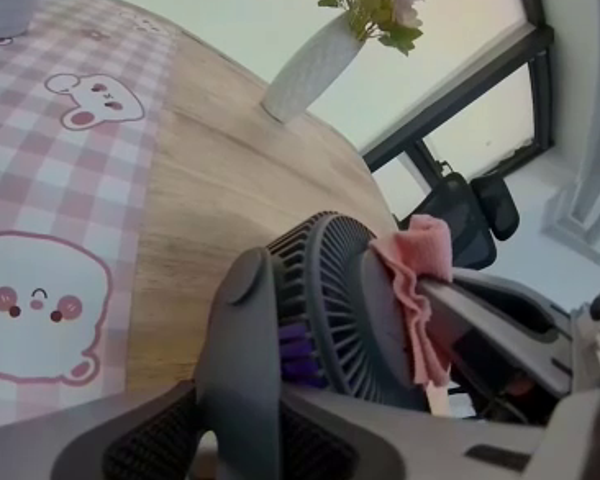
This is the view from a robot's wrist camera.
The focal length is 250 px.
Point x=215, y=240 vs point x=12, y=166, which is nearer the lens?
Point x=12, y=166

Of point x=422, y=100 and point x=7, y=223, which lies nearer to the camera?
Point x=7, y=223

Is point x=200, y=264 or is point x=228, y=461 the farther one from the camera?
Point x=200, y=264

What's the as-the-crow-flies distance from point x=228, y=461 to point x=200, y=264? A rough figure will do.
0.12 metres

